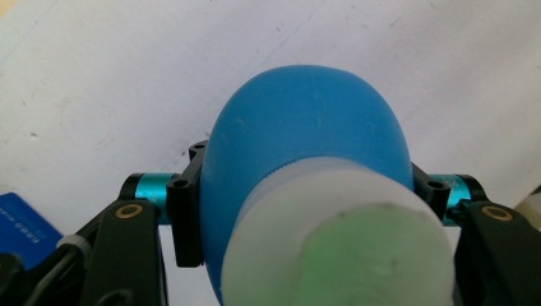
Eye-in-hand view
What depth does the camera see the spot at pixel (526,145) at? Give it in centimetres. Roughly is fine. Write numbers in words.
Twenty-nine centimetres
Depth reading at the spot at pixel (514,251)? Give it in centimetres. Roughly is fine. Write numbers in words.
Six centimetres
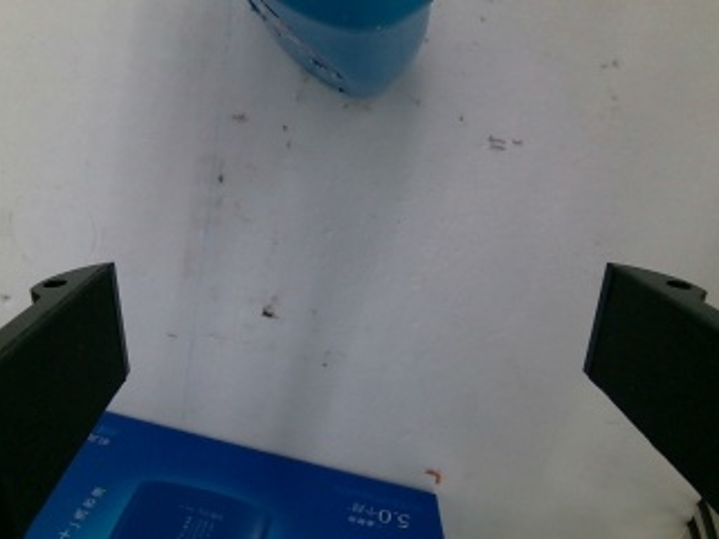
What depth does the camera see the spot at pixel (553,331) at? Give it in centimetres. Roughly is fine. Write numbers in words.
Twenty-six centimetres
Depth reading at the spot at pixel (470,409)? Give it in centimetres. Roughly is fine. Write numbers in words.
Twenty-seven centimetres
